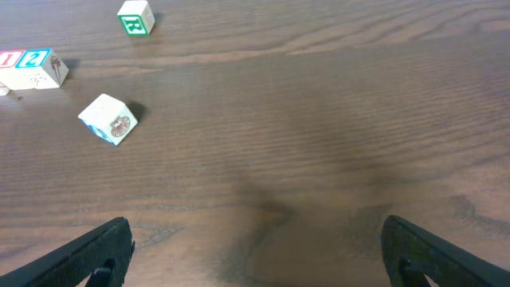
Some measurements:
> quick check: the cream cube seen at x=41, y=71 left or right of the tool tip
From what I can see, left.
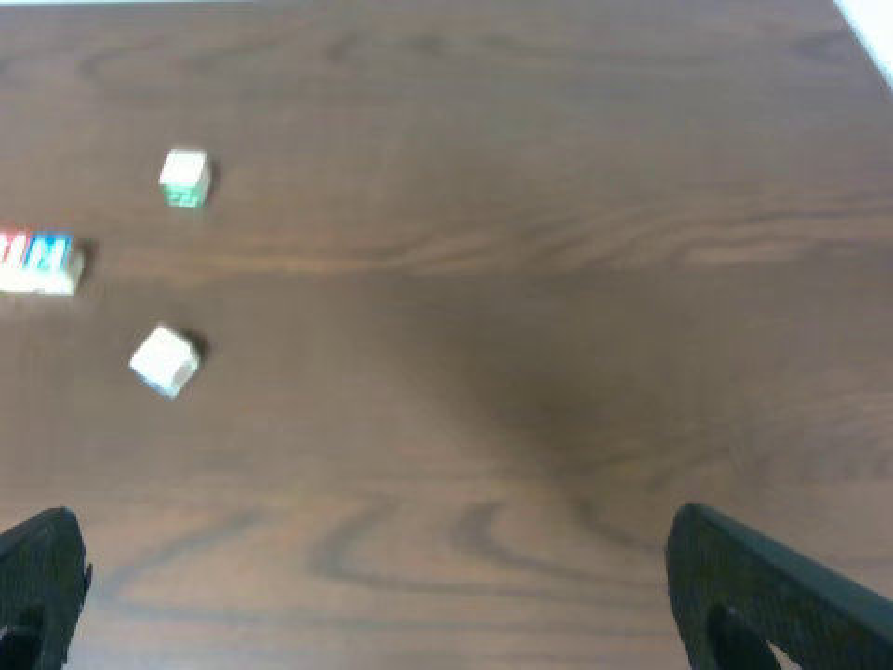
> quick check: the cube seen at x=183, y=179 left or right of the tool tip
From what I can see, left.
